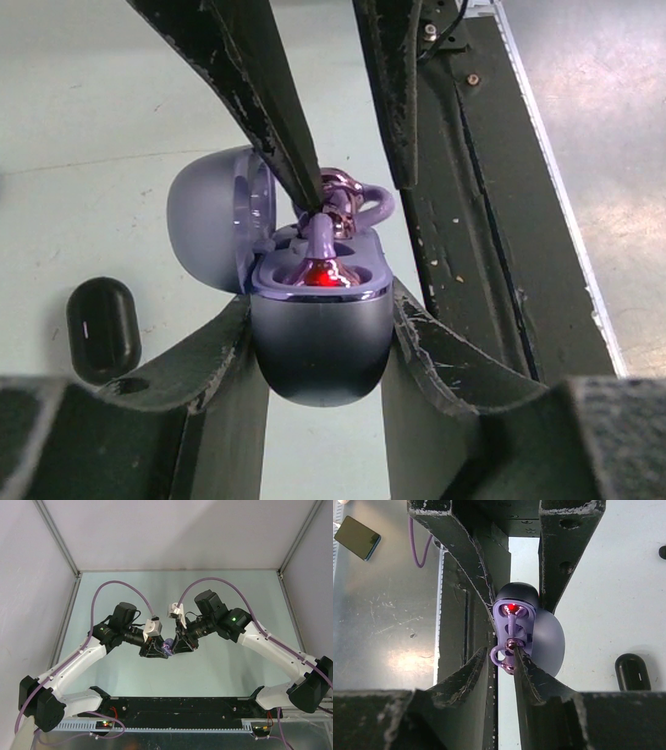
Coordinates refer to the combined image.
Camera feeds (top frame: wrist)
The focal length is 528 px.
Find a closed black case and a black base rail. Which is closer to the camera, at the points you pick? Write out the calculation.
Closed black case: at (102, 329), depth ≈ 31.4 cm
Black base rail: at (479, 174), depth ≈ 41.0 cm
Comparison: 31.4 < 41.0
Closer to the camera: closed black case
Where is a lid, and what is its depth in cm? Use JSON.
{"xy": [206, 217], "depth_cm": 9.4}
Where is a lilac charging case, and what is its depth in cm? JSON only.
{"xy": [320, 345], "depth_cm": 9.2}
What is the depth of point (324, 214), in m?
0.106
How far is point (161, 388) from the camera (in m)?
0.072
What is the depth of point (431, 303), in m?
0.369
